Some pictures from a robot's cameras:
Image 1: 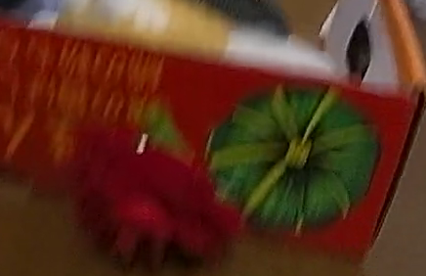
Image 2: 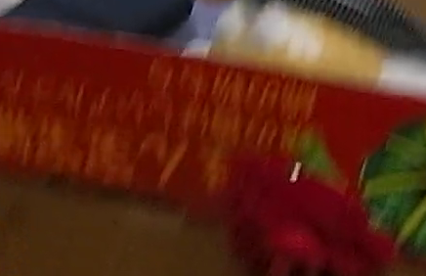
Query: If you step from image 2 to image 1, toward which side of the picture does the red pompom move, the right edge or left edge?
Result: left edge
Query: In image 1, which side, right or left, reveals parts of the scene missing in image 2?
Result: right
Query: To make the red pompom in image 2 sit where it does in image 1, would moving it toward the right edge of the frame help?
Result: no
